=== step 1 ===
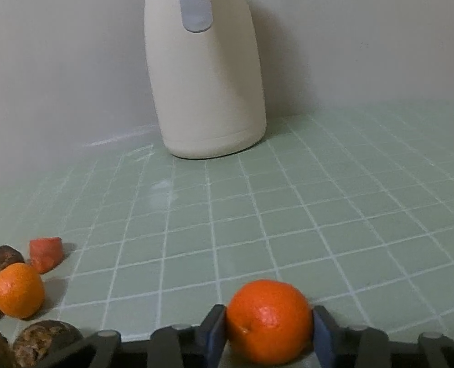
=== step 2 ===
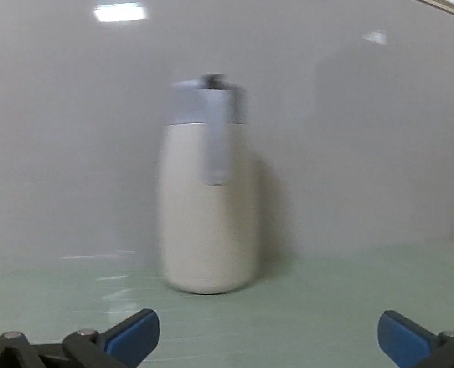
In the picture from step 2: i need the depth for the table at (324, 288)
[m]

0.409 m

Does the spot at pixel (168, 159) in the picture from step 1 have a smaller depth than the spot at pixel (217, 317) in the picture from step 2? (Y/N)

N

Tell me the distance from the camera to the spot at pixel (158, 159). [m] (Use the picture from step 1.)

0.411 m

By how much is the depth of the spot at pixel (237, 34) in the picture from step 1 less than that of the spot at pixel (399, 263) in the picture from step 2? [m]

0.153 m

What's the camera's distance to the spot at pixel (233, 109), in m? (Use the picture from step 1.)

0.359 m

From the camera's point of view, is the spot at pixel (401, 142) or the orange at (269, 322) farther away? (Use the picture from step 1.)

the spot at pixel (401, 142)

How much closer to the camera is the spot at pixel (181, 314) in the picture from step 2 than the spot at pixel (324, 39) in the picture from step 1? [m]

0.092 m

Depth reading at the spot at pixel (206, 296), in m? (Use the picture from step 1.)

0.189 m

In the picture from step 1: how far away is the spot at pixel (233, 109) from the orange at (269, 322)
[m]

0.269 m

